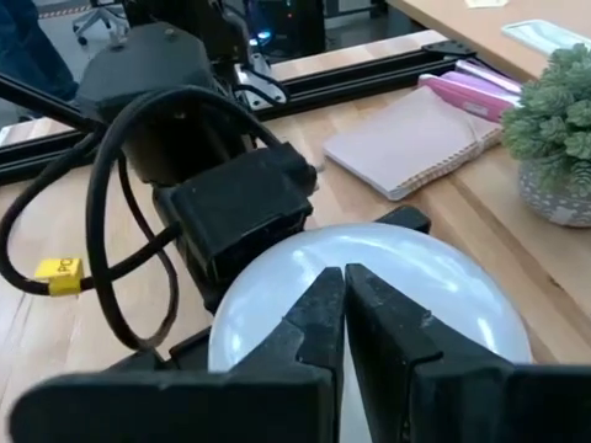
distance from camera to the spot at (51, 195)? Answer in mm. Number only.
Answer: 488
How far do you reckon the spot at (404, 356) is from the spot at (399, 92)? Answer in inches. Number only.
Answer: 21.2
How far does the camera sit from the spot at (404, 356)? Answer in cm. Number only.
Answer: 6.3
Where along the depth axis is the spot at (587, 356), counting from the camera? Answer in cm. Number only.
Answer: 26.8
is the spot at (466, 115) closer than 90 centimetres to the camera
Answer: Yep
